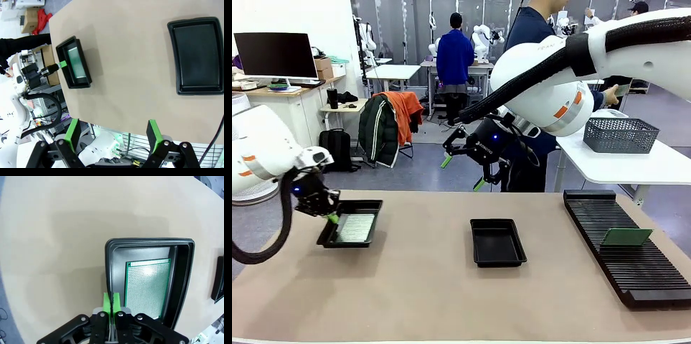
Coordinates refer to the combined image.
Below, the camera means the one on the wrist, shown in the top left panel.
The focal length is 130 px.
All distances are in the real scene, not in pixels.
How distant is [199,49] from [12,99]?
1.956 ft

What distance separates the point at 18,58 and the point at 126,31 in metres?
1.350

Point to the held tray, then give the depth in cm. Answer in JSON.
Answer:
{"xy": [88, 81], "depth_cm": 45.1}

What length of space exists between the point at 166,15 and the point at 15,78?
1.670ft

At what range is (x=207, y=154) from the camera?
16.82 inches

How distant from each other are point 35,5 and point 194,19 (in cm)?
276.1

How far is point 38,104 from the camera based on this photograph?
145.3cm

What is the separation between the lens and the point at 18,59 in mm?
1114

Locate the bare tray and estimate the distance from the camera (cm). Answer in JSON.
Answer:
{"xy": [172, 39], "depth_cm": 26.7}

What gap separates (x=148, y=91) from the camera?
15.12 inches

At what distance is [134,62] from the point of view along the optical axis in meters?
0.380

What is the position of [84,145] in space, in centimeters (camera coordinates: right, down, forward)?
(-62.0, 134.6, 262.6)

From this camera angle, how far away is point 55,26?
55.2cm

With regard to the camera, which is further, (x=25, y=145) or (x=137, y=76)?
(x=25, y=145)

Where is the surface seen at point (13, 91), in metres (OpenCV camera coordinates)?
(-0.349, 0.016, 0.345)

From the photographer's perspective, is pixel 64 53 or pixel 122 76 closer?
pixel 122 76

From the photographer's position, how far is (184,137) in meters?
0.350

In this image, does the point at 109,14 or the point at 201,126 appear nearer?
the point at 201,126

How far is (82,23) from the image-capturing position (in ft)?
1.467
